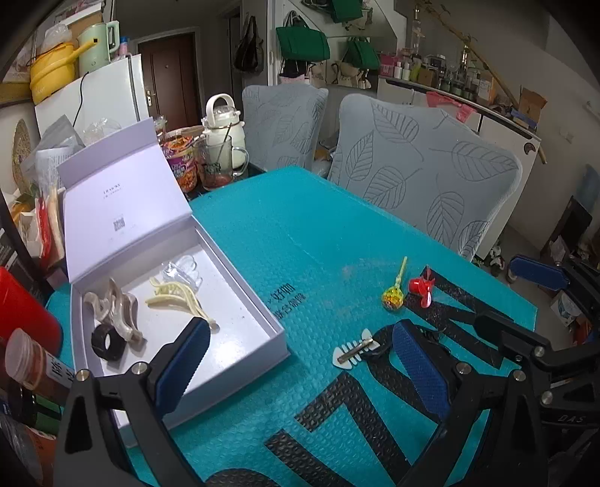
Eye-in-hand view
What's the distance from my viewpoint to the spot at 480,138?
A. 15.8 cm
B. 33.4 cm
B
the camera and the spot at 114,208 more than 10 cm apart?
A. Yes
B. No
A
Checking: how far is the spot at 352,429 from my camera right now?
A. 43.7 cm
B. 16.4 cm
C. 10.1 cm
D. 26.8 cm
B
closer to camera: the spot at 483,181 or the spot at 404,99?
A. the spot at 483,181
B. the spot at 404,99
A
